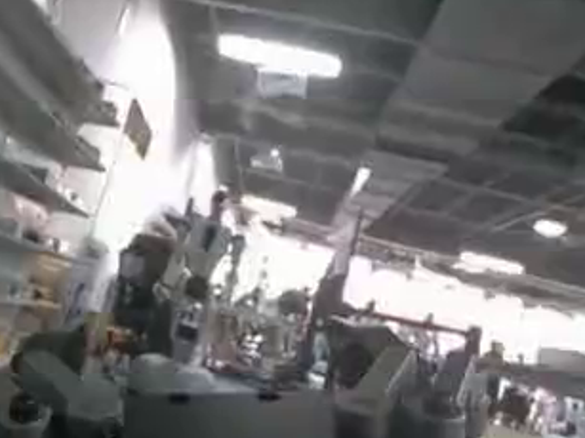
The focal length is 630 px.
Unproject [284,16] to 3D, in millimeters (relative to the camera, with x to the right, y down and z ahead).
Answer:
(-85, -1849, 5750)

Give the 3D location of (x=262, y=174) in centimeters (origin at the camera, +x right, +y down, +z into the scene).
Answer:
(-46.0, -62.9, 890.1)

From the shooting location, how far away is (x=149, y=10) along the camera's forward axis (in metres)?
5.241

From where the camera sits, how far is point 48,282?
440.4 cm

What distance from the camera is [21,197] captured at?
141.36 inches

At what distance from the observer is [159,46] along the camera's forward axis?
5879 mm

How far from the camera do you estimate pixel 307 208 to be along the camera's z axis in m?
8.775

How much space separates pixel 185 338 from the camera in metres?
5.523

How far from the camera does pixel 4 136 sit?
312.9cm

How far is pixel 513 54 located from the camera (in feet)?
15.624

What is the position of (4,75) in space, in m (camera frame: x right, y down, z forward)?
(-1.227, -0.613, 2.510)

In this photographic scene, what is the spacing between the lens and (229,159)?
8885mm
